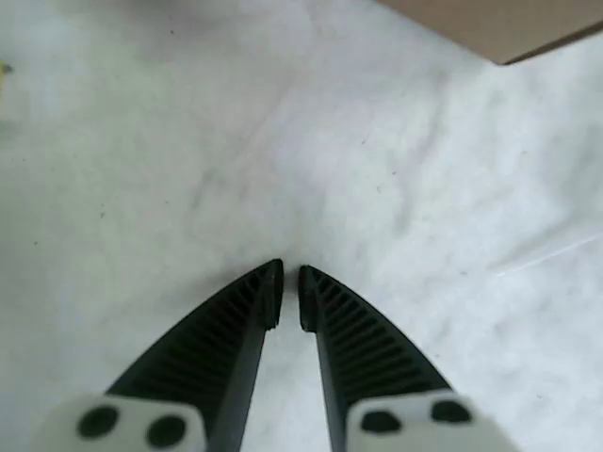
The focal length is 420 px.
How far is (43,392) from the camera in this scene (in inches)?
5.34

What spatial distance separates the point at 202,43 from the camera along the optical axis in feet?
0.379

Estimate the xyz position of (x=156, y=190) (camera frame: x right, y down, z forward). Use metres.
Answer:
(-0.044, -0.010, 0.123)

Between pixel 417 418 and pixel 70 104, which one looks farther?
pixel 70 104

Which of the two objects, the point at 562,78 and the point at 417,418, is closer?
the point at 417,418

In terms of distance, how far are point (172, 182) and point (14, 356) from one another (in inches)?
3.01

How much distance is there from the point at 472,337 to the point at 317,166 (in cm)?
6.9

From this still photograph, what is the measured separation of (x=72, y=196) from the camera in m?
0.124

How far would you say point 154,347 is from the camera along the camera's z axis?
9.5 cm

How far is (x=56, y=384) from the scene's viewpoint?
135 mm

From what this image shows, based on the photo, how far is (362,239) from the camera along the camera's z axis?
0.407 feet

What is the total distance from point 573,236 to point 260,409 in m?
0.107

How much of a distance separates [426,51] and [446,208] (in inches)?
1.70

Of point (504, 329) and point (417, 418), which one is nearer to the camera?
point (417, 418)

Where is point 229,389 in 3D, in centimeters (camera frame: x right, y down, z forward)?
(-1.6, 3.3, 8.5)

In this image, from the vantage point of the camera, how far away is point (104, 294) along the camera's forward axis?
129 mm

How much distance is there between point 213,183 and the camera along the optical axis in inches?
4.82

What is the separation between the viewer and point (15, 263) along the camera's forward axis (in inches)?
5.03

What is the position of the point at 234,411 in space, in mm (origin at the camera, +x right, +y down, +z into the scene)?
(-15, 38, 88)

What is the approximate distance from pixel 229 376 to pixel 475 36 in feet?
0.320

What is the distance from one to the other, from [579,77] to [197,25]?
4.09 inches
